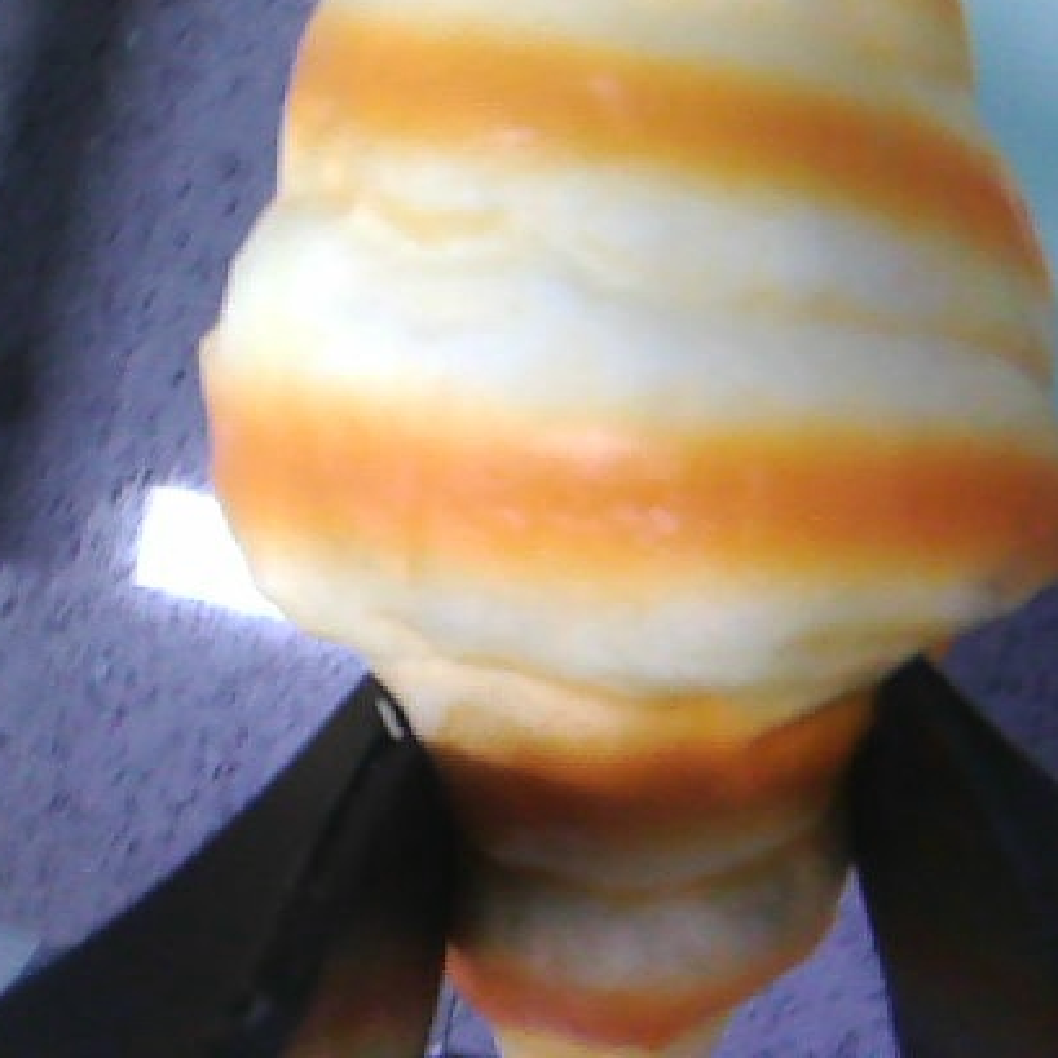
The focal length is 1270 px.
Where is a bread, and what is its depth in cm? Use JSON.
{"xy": [632, 345], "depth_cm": 8.0}
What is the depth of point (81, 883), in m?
0.26
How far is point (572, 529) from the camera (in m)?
0.08
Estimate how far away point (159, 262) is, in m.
0.26
